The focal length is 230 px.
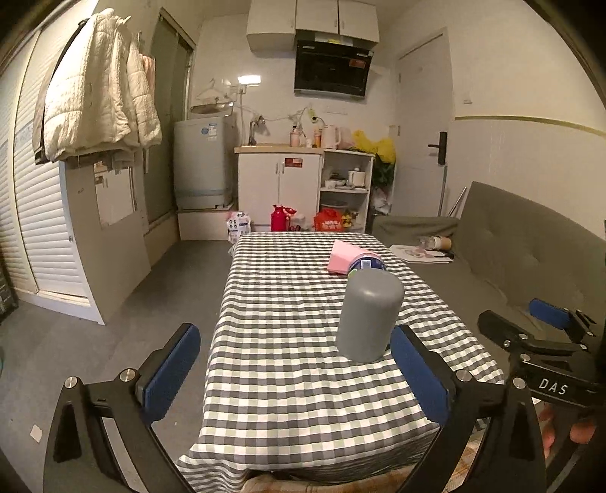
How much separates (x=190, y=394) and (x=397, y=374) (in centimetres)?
74.1

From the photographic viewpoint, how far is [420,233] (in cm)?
116.7

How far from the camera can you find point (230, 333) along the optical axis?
0.978 feet

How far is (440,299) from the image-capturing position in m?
0.382

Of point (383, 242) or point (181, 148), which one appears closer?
point (383, 242)

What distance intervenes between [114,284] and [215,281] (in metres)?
0.631

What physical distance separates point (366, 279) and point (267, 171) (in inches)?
71.89

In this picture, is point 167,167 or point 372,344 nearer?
point 372,344

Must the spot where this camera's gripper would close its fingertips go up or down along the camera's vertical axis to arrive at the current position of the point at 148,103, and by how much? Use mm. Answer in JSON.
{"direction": "up", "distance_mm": 787}

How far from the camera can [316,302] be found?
377 millimetres

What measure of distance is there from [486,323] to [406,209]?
208.6 centimetres

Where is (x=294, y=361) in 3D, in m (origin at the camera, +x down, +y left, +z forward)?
(0.123, 0.000, 0.262)

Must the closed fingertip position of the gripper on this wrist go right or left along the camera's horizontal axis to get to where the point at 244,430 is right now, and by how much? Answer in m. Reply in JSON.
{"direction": "left", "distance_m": 0.048}

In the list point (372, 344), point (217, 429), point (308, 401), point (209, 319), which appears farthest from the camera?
point (209, 319)

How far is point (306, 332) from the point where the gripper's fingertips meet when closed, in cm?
19.4

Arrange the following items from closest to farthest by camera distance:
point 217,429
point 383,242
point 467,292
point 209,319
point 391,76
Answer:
point 217,429, point 467,292, point 209,319, point 383,242, point 391,76

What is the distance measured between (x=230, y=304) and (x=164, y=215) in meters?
1.723

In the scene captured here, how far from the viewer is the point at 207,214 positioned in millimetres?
1884

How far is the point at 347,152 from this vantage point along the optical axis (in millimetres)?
1867

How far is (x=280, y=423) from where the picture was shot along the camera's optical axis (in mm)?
187

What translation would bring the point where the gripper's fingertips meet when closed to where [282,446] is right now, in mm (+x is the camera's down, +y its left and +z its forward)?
(136, 11, 32)

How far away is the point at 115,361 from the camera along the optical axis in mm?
707

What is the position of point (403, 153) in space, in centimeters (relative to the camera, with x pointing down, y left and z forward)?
(-102.6, -105.4, 191.1)

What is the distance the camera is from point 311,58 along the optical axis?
1618 millimetres

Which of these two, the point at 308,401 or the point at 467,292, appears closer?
the point at 308,401

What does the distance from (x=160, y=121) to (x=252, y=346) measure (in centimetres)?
193.2

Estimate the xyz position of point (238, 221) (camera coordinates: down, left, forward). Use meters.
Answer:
(-0.321, 0.466, 1.900)
